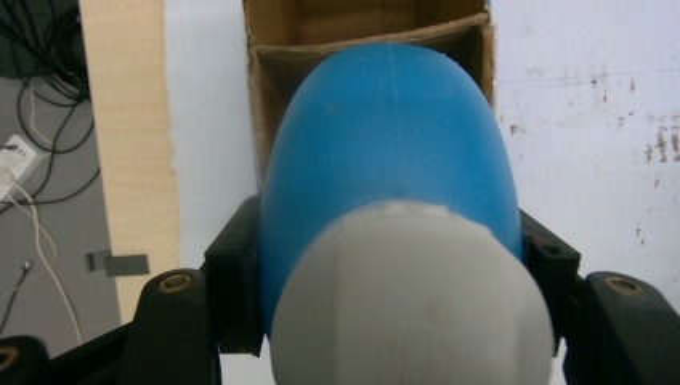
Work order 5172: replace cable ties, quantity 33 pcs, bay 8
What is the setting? It looks like a workspace with a light-topped wooden table and cables on the floor.
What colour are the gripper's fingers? The gripper's fingers are black.
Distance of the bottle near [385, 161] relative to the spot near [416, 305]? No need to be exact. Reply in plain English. They're about 0.03 meters apart.
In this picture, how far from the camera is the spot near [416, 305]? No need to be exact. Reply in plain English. 0.05 meters or so.
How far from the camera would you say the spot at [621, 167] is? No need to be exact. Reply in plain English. Estimated at 0.30 meters.
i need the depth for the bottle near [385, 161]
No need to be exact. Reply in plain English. 0.07 meters or so.
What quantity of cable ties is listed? The work order lists 33 pcs of cable ties.
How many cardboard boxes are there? There is one cardboard box.
